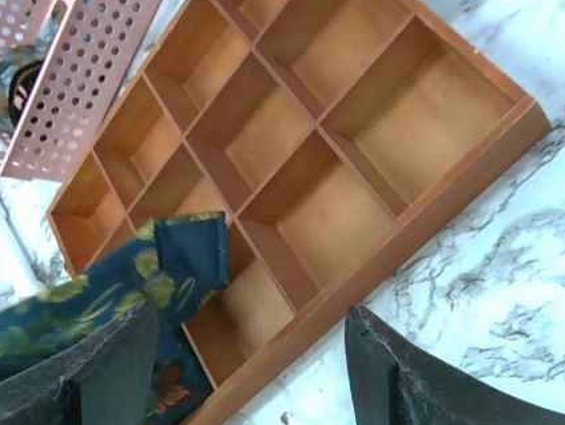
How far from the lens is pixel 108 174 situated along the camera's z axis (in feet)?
1.480

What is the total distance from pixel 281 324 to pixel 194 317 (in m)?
0.064

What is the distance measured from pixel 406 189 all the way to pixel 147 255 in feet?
0.544

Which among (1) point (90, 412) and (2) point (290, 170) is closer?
(1) point (90, 412)

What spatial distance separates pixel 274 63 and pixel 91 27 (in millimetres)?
202

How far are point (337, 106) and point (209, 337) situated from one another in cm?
18.4

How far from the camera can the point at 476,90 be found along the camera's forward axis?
31.9cm

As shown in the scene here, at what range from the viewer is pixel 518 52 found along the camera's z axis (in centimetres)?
31.2

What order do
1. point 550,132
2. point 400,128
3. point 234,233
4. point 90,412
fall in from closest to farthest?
point 90,412, point 550,132, point 400,128, point 234,233

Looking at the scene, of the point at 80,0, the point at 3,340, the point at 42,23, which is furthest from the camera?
the point at 42,23

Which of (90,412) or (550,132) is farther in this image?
(550,132)

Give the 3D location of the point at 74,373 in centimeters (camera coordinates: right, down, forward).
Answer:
(-3.8, 2.9, 9.2)

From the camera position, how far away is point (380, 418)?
0.323 feet

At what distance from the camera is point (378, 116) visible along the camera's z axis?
353mm

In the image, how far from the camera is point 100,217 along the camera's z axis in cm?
51.5

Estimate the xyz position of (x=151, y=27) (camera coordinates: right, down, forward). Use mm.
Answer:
(-127, -178, 514)

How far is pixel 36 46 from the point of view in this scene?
1.905 ft

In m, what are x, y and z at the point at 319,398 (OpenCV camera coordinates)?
(0.026, 0.129, 0.354)

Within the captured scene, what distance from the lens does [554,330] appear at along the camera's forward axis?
0.279 meters

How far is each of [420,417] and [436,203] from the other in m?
0.224

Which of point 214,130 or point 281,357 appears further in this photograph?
point 214,130

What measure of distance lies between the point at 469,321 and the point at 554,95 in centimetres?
13.5

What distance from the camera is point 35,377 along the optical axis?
92 millimetres
